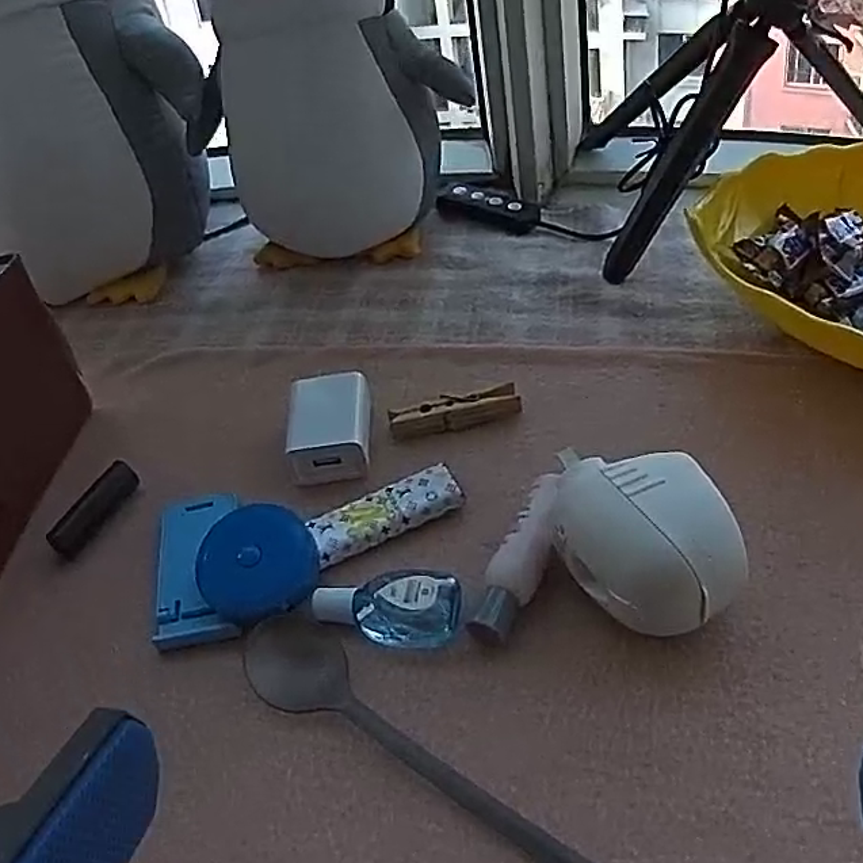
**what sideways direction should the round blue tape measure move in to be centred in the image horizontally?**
right

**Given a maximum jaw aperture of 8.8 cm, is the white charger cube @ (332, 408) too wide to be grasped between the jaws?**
no

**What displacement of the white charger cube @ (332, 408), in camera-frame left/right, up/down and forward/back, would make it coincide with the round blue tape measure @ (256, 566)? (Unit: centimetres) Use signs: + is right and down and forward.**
(-1.9, 6.5, -5.6)

